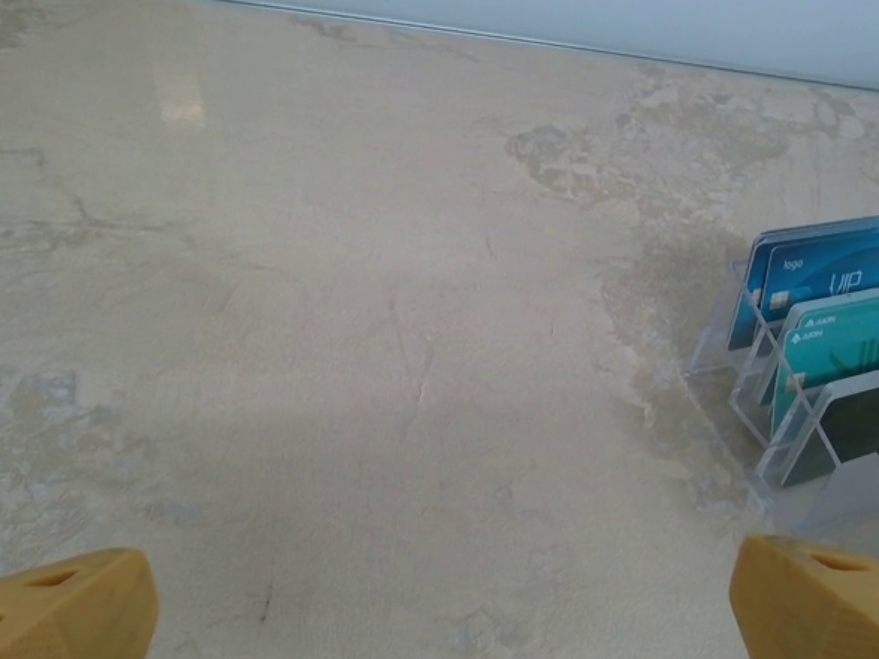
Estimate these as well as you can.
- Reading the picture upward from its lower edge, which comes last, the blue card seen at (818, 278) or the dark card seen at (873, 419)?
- The blue card
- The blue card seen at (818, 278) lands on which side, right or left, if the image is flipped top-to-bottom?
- Right
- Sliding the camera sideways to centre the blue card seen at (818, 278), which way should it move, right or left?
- Right
